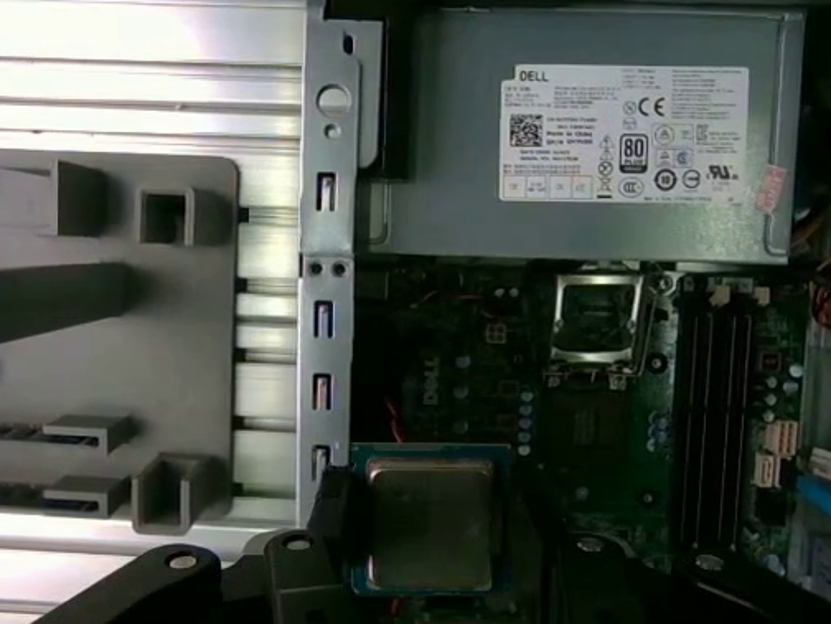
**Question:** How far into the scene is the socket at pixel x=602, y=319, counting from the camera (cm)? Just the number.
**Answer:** 35.0

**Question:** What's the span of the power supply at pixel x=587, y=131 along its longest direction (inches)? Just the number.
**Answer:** 4.8

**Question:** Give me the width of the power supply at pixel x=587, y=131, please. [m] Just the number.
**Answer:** 0.079

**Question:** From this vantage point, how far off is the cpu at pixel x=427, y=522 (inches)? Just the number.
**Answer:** 6.1

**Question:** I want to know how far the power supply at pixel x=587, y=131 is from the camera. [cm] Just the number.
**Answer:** 20.6

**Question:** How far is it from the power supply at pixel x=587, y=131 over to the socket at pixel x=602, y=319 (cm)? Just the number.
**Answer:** 16.6

